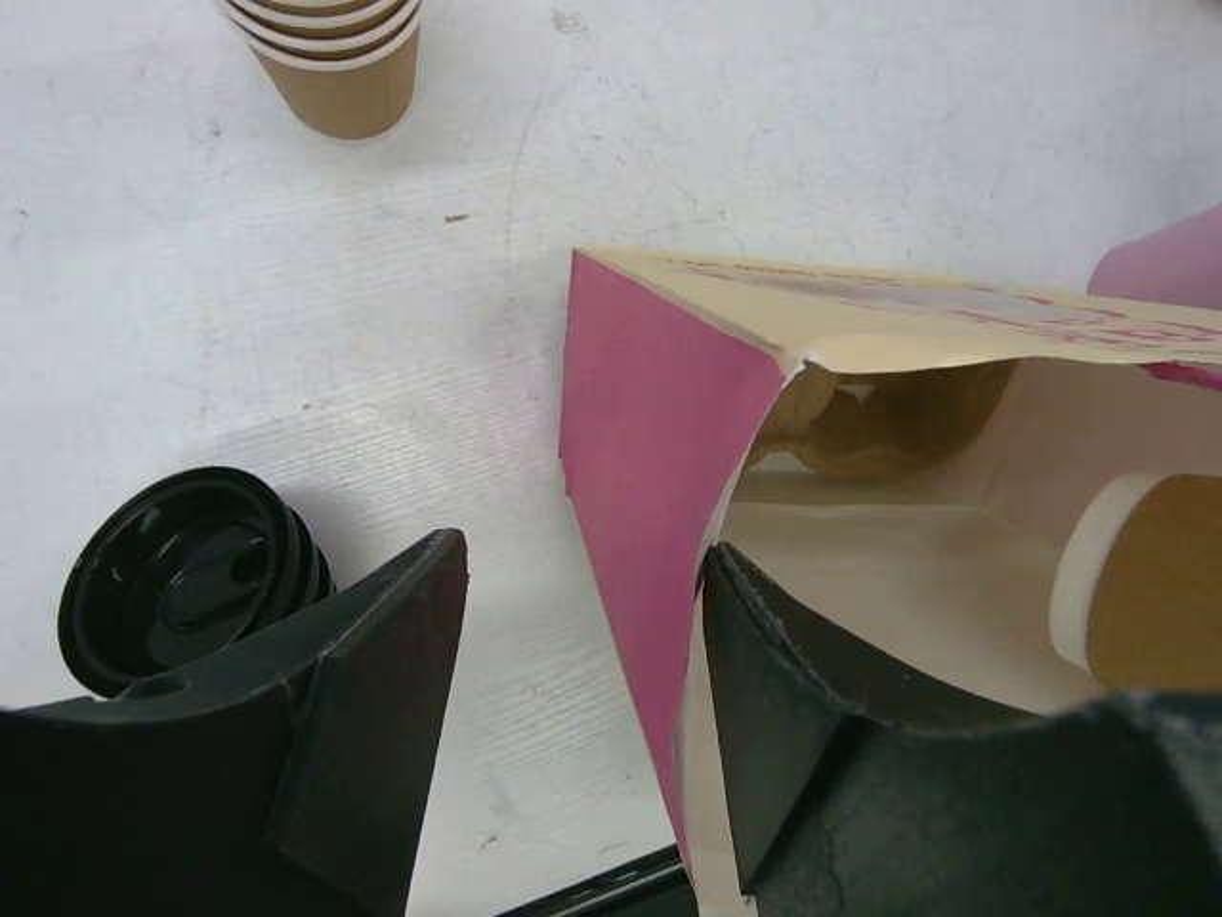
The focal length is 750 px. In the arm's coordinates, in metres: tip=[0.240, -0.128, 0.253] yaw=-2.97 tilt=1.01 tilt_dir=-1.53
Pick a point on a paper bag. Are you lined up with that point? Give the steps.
Paper bag: pixel (927, 430)
Where the gripper would land if lowered straight down: (508, 553)
Error right in the picture ≈ 0.218 m
Error up in the picture ≈ 0.067 m
Picture right, in the arm's axes = (cos(yaw), sin(yaw)) = (cos(-2.97), sin(-2.97)) = (-0.985, -0.171)
Picture up, in the arm's axes = (-sin(yaw), cos(yaw)) = (0.171, -0.985)
Move = error right × picture right + error up × picture up = 0.218 × (-0.985, -0.171) + 0.067 × (0.171, -0.985) = (-0.203, -0.103) m
New position = tip + move = (0.240, -0.128) + (-0.203, -0.103) = (0.037, -0.231) m
Length of the move = √((-0.203)² + (-0.103)²) = 0.228 m
Lined up (within 0.02 m)? 0.228 ≥ 0.02, so no
